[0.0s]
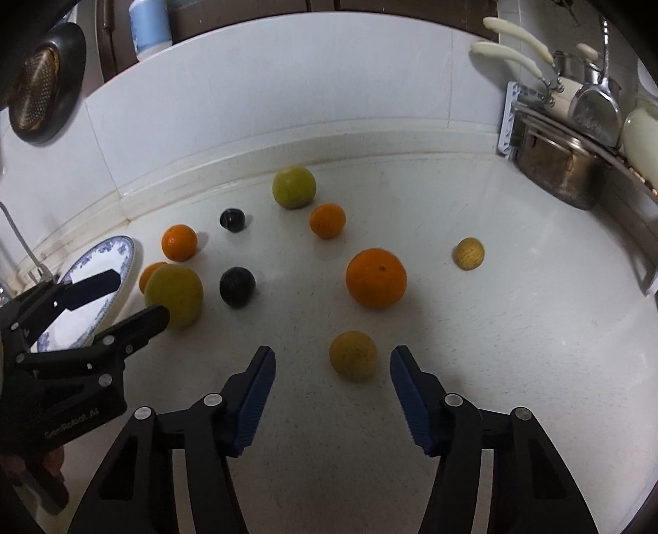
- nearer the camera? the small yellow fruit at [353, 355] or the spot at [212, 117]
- the small yellow fruit at [353, 355]
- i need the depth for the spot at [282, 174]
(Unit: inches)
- about 9.8 in
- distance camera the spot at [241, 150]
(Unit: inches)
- about 12.5 in
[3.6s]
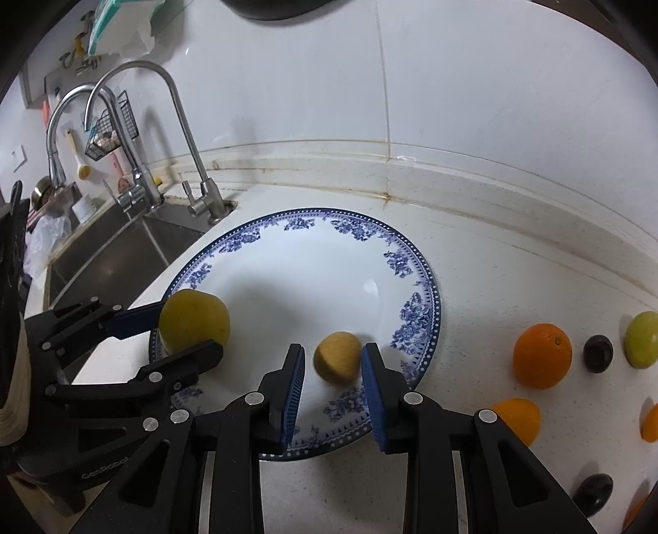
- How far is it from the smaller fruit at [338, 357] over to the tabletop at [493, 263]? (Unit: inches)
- about 6.1 in
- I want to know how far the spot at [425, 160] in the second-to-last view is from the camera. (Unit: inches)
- about 13.6 in
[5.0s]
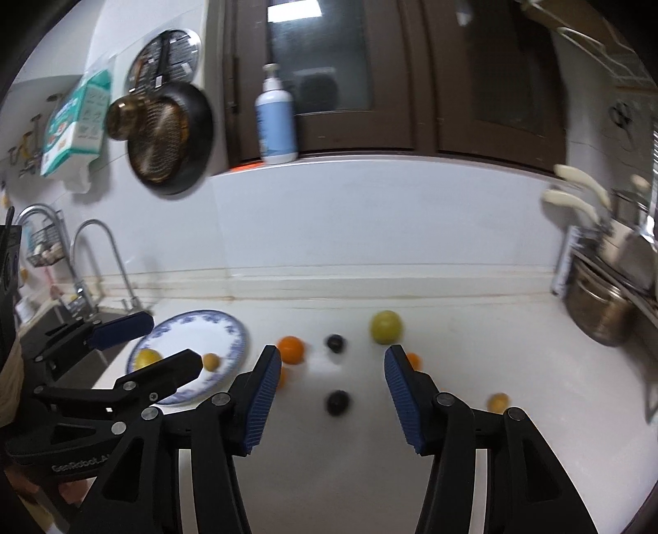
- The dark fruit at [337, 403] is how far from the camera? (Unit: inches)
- about 9.9 in
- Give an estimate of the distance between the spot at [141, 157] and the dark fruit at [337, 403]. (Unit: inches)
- about 20.4 in
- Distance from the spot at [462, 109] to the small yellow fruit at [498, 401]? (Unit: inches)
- about 18.6 in
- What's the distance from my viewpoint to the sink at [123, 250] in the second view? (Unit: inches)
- about 13.4 in
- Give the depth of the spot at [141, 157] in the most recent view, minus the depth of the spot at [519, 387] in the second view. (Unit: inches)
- 8.6 in
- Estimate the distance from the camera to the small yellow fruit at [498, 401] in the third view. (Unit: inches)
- about 8.6 in
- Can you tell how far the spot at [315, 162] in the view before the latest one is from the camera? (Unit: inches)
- about 11.3 in
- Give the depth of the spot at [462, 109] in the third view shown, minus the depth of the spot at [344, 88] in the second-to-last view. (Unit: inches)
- 5.2 in
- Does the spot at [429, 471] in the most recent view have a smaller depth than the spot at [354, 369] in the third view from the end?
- no
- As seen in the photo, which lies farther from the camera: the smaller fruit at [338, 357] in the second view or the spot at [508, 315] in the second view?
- the spot at [508, 315] in the second view
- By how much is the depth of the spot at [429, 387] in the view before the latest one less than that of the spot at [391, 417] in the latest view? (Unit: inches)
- 4.7 in
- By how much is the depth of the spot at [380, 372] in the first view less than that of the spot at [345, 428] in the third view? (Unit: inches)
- 3.8 in
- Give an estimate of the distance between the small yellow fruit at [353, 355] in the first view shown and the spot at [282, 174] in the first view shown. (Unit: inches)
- about 8.0 in
